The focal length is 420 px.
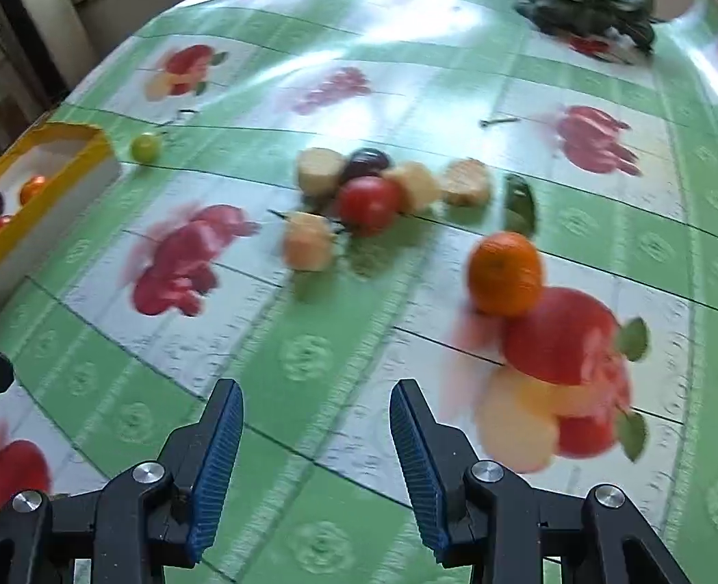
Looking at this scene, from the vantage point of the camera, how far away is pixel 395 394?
11.5cm

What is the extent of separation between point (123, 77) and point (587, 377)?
1.731 ft

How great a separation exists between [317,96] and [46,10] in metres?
1.900

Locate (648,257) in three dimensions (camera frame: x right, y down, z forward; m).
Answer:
(0.158, -0.017, 0.189)

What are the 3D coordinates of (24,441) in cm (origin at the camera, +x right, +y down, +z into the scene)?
(-18.1, 8.5, 16.7)

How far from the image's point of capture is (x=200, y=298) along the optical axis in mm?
213

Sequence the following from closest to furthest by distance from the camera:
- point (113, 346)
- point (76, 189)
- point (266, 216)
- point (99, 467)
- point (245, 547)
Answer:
point (245, 547)
point (99, 467)
point (113, 346)
point (266, 216)
point (76, 189)

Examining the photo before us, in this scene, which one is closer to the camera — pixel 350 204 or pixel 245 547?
pixel 245 547

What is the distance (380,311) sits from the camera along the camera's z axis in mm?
194

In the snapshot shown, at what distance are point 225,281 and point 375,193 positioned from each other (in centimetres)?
9.1

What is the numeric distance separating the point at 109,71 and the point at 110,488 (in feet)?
1.747

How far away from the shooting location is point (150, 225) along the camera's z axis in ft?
0.850

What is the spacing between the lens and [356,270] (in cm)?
21.1

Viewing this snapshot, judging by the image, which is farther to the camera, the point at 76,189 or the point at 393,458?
the point at 76,189

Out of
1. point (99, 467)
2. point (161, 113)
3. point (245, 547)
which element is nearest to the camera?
point (245, 547)

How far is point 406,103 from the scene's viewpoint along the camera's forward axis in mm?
302

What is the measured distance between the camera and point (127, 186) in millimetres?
297

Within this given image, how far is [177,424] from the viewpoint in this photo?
6.68 inches

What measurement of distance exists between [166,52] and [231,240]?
0.336 meters

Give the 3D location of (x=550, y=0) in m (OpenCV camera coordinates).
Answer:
(0.226, -0.320, 0.354)

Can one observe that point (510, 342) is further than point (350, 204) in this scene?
No

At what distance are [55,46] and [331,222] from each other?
1.993m

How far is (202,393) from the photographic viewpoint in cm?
17.9
